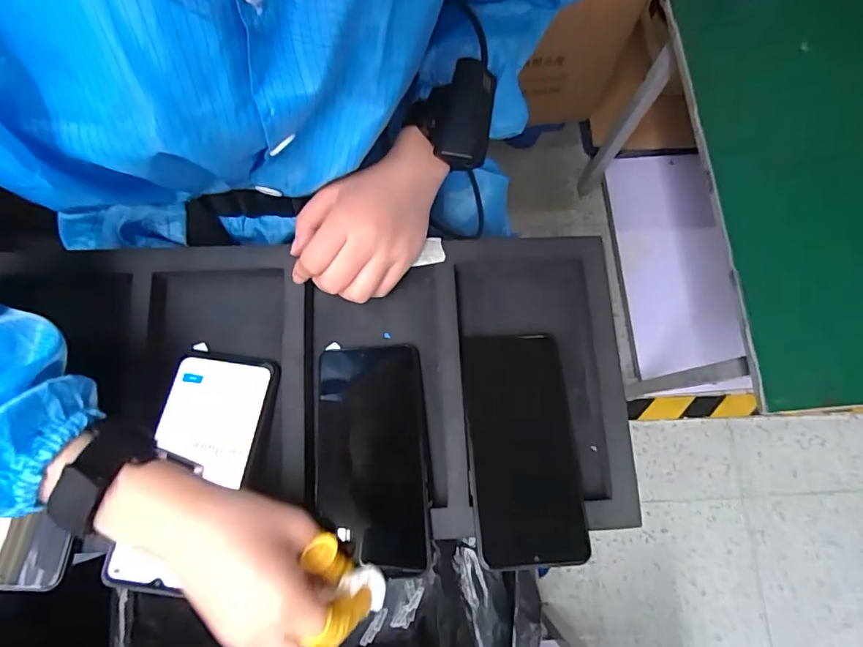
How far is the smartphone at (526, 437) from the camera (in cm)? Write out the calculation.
Edges: (513, 335), (536, 566)
True span across the view ≈ 17.0 cm
Span in pixels = √((536 - 513)² + (566 - 335)²) = 232 px
Focal length ≈ 500 px
Distance from the camera = focal length · true span / span in pixels = 500 · 17.0 / 232 = 36.6 cm
